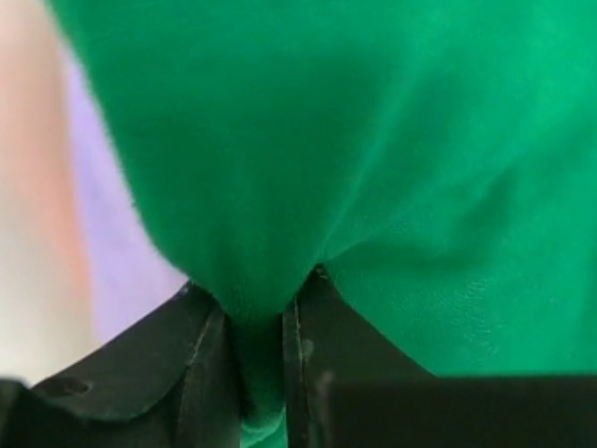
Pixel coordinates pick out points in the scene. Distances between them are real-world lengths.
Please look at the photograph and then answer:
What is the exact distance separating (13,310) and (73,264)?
0.048 metres

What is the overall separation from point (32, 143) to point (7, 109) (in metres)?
0.023

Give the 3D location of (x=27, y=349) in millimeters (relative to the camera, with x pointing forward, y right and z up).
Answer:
(360, -141, -64)

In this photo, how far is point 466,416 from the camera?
0.111 ft

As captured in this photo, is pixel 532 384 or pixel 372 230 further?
pixel 372 230

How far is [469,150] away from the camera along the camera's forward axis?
194 millimetres

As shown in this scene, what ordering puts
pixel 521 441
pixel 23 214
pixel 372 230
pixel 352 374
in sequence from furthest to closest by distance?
pixel 23 214
pixel 372 230
pixel 352 374
pixel 521 441

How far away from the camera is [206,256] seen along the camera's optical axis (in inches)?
4.71

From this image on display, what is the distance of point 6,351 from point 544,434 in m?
0.358

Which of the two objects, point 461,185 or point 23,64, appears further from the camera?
point 23,64

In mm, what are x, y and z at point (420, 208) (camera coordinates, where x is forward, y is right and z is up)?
(193, 34, 4)

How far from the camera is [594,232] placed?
0.734ft

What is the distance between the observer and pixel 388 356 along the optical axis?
3.40 inches

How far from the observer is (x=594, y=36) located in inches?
8.34

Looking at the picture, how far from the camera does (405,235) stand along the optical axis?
0.638 ft

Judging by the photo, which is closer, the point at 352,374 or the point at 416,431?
the point at 416,431

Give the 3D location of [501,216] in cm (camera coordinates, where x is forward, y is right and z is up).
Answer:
(21.0, 6.1, 0.3)

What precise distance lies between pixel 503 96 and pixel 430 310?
0.065 m

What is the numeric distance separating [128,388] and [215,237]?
0.051 meters

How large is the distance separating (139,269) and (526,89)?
20.4cm

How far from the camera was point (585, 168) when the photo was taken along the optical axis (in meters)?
0.219

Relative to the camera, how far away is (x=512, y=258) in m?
0.214

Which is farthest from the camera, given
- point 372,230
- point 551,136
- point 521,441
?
point 551,136
